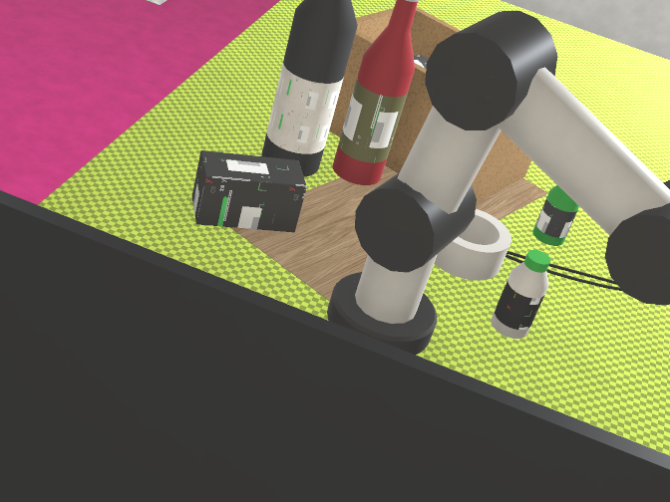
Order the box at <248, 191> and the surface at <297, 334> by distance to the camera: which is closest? Going with the surface at <297, 334>.
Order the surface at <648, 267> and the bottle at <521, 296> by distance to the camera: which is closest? Going with the surface at <648, 267>.
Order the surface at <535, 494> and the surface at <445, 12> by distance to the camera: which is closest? Going with the surface at <535, 494>.
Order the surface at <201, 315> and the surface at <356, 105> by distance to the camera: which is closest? Going with the surface at <201, 315>.
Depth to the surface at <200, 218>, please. Maybe 4.5 ft.
